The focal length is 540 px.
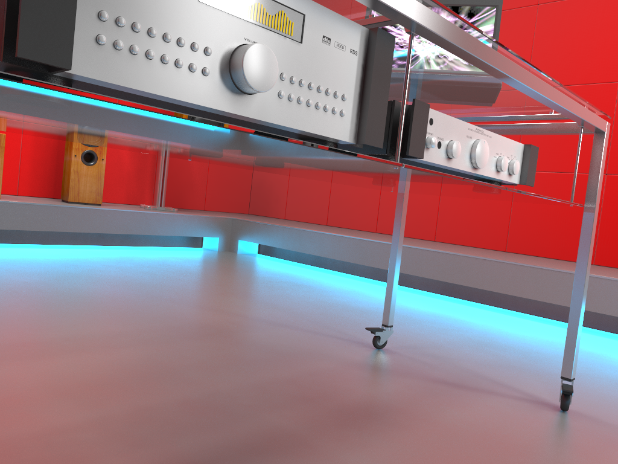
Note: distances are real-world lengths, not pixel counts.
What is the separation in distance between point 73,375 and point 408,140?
2.84 feet

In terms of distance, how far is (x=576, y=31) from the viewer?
306cm

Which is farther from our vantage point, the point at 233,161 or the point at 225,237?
the point at 225,237

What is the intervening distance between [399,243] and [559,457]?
75 cm

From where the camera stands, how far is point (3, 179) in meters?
3.52

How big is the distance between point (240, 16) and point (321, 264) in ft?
10.0

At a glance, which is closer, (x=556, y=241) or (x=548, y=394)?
(x=548, y=394)

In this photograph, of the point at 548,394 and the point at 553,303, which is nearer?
the point at 548,394

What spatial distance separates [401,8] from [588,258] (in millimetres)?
872

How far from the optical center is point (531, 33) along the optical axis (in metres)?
3.24

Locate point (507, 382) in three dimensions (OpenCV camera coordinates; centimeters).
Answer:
(53, 40, 143)

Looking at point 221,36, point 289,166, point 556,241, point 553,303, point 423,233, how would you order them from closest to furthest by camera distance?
point 221,36 → point 289,166 → point 553,303 → point 556,241 → point 423,233

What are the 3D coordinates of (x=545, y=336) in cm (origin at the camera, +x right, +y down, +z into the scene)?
(93, 41, 209)

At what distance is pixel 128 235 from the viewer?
140 inches

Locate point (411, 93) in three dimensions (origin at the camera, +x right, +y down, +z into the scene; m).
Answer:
(0.23, -0.31, 1.20)

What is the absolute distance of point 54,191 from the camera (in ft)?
12.3

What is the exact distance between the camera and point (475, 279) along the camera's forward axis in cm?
258

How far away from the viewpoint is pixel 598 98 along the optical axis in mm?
2964

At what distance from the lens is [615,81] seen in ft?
9.54

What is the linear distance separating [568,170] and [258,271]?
1.87 meters

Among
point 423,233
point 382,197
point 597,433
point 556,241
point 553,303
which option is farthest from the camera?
point 382,197

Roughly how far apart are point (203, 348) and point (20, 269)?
129cm

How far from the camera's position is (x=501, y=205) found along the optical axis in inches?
131
